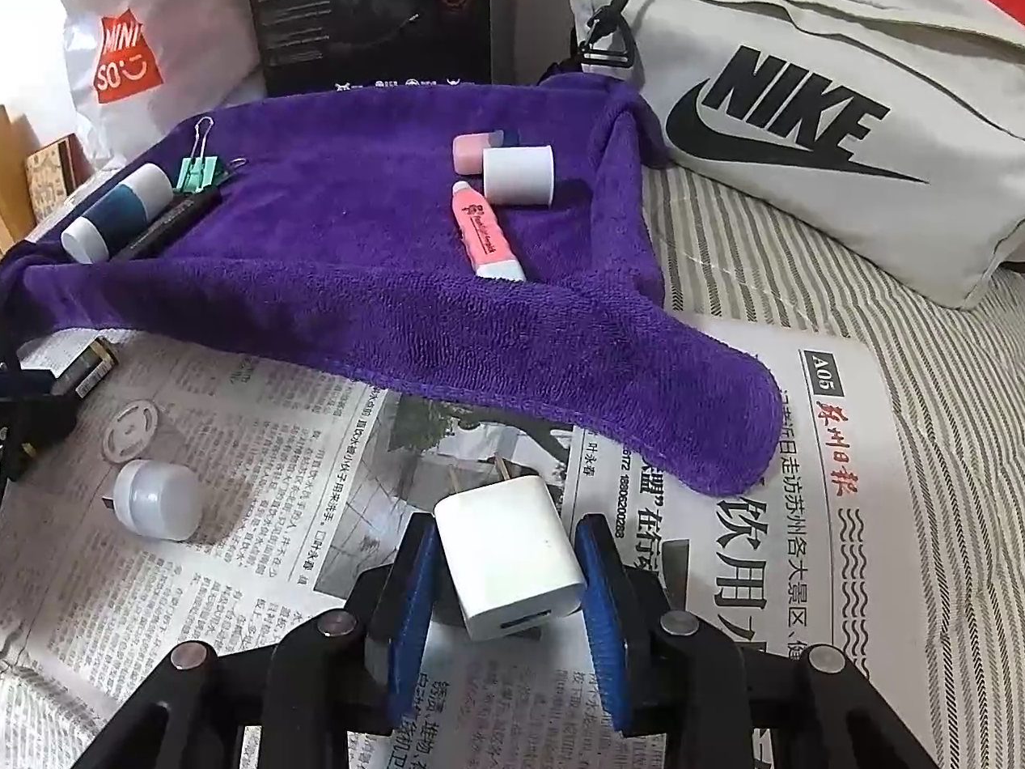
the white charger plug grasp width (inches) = 1.0
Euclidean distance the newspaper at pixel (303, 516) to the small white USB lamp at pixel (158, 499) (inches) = 1.7
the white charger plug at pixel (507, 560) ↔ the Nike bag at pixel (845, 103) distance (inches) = 9.7
